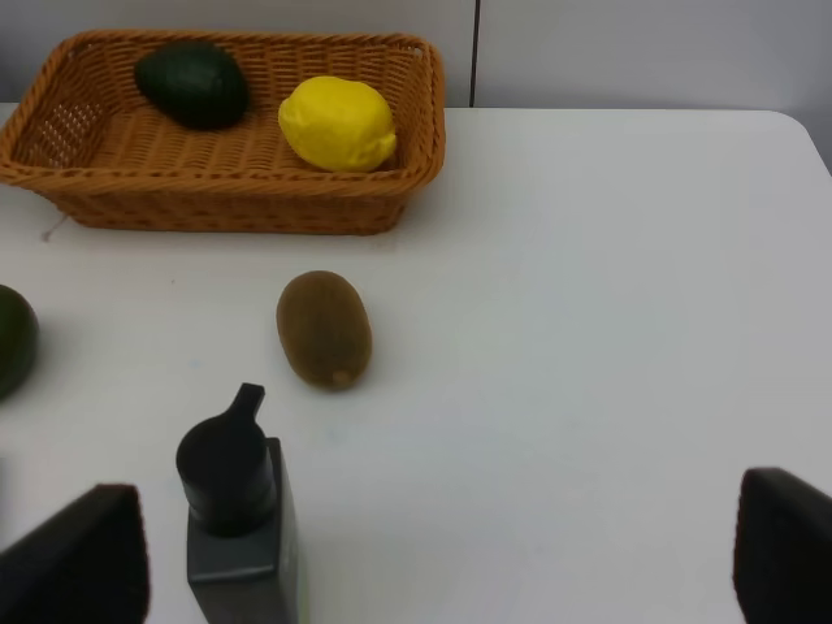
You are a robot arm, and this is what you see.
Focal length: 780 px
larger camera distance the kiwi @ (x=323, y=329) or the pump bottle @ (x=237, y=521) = the kiwi
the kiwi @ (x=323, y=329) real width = 5.2 centimeters
